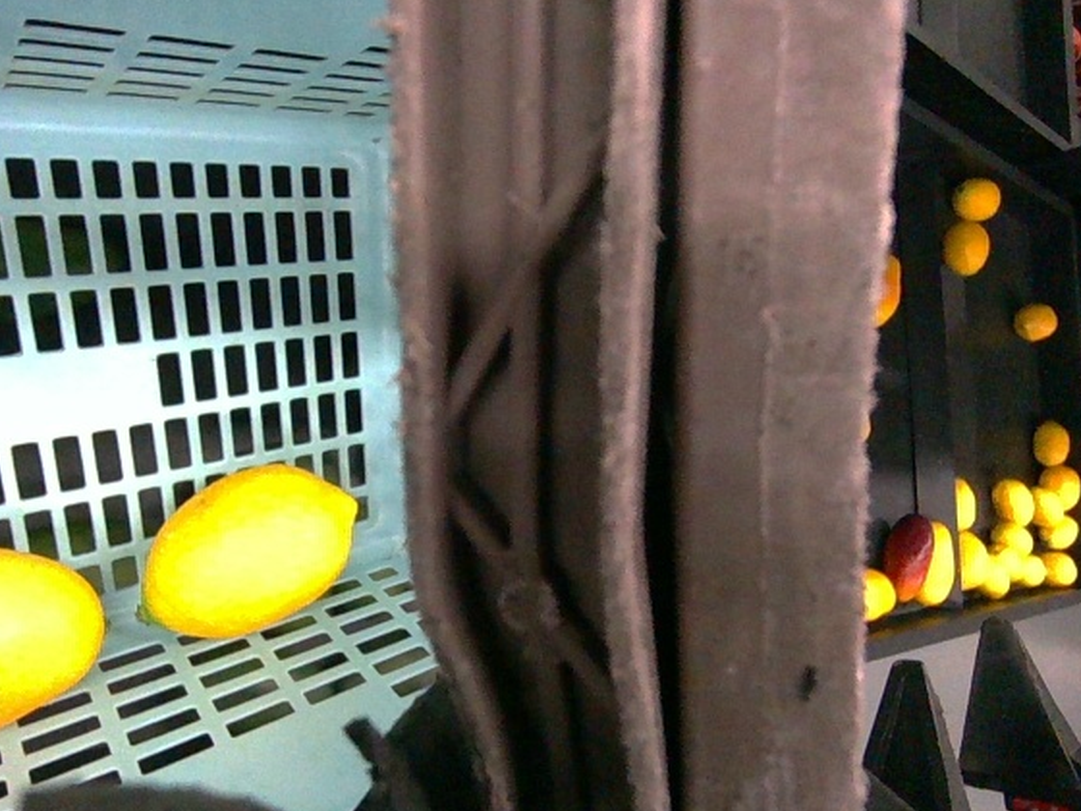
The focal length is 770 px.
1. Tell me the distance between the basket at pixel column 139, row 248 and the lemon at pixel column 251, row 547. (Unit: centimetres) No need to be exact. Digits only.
12
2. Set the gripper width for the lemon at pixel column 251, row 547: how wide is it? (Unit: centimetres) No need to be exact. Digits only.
8
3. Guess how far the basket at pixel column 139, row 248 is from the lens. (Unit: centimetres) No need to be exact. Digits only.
29
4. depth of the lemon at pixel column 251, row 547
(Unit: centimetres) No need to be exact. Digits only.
29
